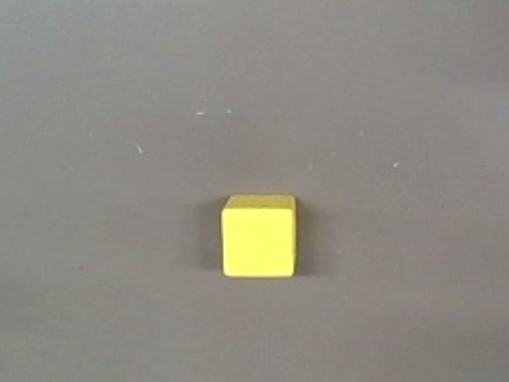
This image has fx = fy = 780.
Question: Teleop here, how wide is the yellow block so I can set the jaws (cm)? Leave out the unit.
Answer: 4.9

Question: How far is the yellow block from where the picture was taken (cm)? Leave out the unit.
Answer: 54.4

